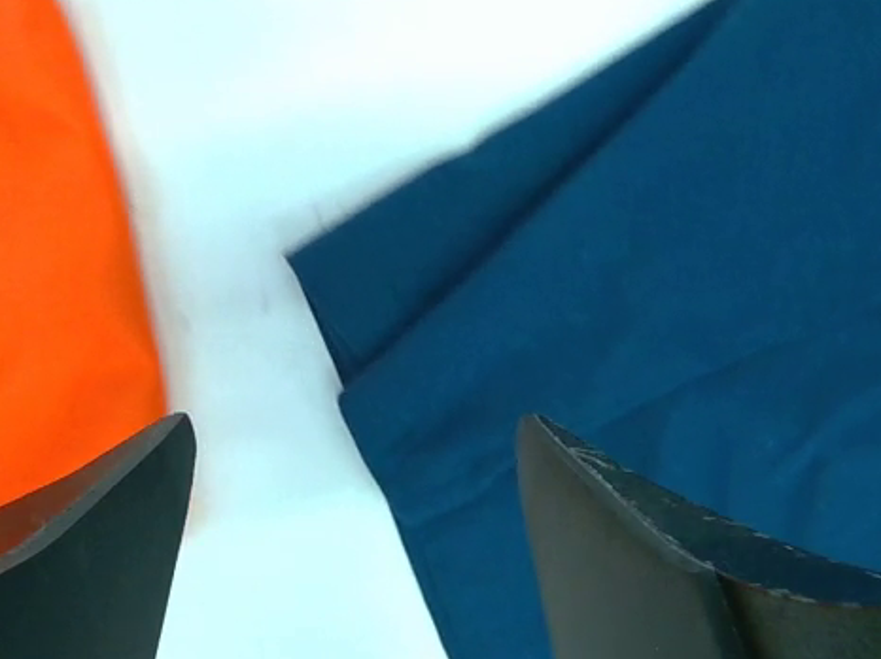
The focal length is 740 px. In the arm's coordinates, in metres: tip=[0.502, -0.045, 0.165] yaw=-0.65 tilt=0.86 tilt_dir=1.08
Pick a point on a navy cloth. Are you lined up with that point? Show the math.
Navy cloth: pixel (692, 263)
Going straight down, the gripper lands at: (423, 375)
Gap right in the picture ≈ 0.100 m
Gap up in the picture ≈ 0.042 m
Picture right, in the arm's axes = (cos(yaw), sin(yaw)) = (cos(-0.65), sin(-0.65)) = (0.796, -0.605)
Picture up, in the arm's axes = (-sin(yaw), cos(yaw)) = (0.605, 0.796)
Move = gap right × picture right + gap up × picture up = 0.100 × (0.796, -0.605) + 0.042 × (0.605, 0.796) = (0.105, -0.027) m
New position = tip + move = (0.502, -0.045) + (0.105, -0.027) = (0.607, -0.072) m
Distance to move = √(0.105² + (-0.027)²) = 0.108 m
Lined up (within 0.02 m)? 0.108 ≥ 0.02, so no
